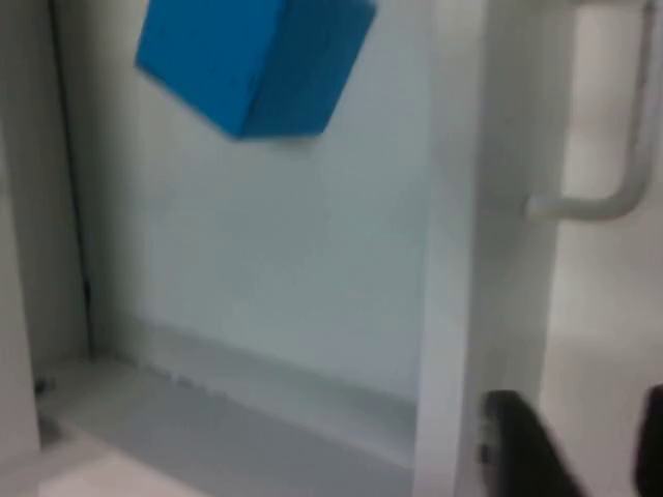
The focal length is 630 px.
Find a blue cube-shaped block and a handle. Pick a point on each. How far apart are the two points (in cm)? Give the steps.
Blue cube-shaped block: pixel (263, 66), depth ≈ 19.4 cm
Handle: pixel (611, 207), depth ≈ 18.6 cm
Gap in the image plane ≈ 11.1 cm
Depth gap = 19.4 - 18.6 = 0.8 cm
Total distance = √(gap in the image plane² + depth gap²) = √(11.1² + 0.8²) = 11.1 cm
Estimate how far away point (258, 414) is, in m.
0.298
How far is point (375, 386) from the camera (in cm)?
26.3
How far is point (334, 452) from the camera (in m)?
0.269
